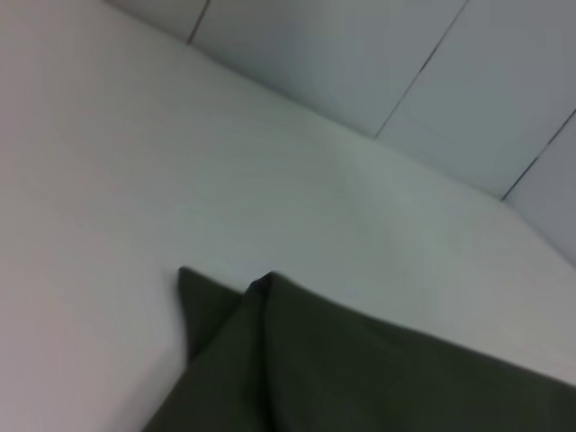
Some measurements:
How distant is the shirt near <360, 369> from point <49, 340>?
=> 20.2 cm
How distant is point <100, 387> from point <342, 251>?
=> 31.7 cm
How distant is point <40, 93> from point <497, 164>?
=> 96.8 cm
